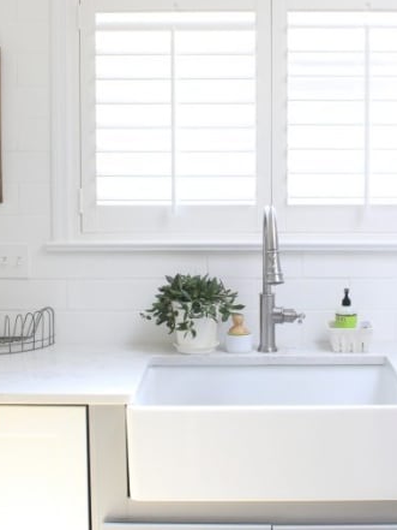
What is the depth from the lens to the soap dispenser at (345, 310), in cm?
286.1
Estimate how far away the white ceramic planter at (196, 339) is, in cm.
281.2
